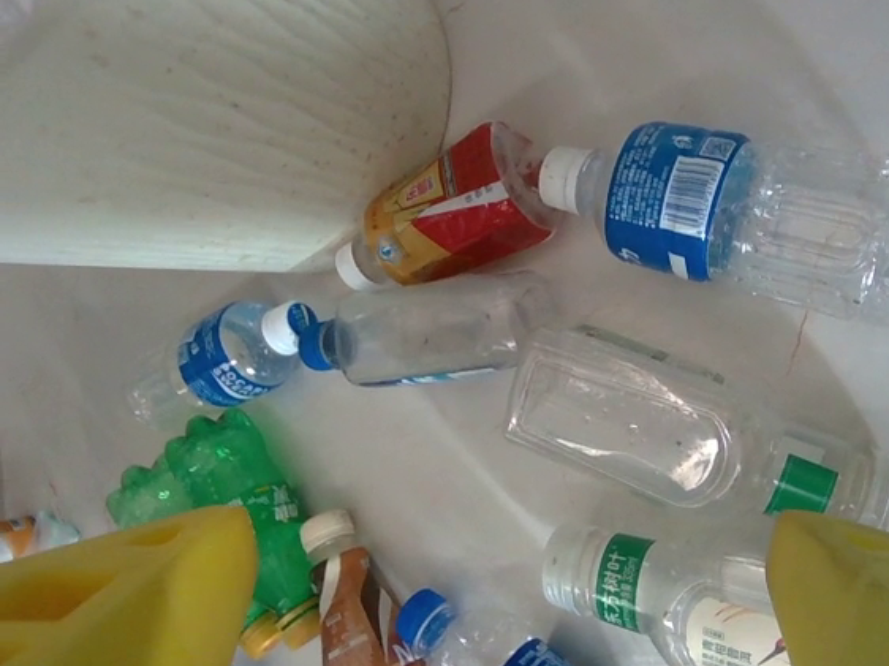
### To pan the camera from the red-labelled bottle seen at (451, 222) toward the blue-labelled bottle seen at (744, 222), which way should it not turn, right or left?
A: left B: right
A: left

### To approach the red-labelled bottle seen at (451, 222) from the side facing the blue-labelled bottle seen at (744, 222), do I come in from the right or left, in the camera view?
A: left B: right
B: right

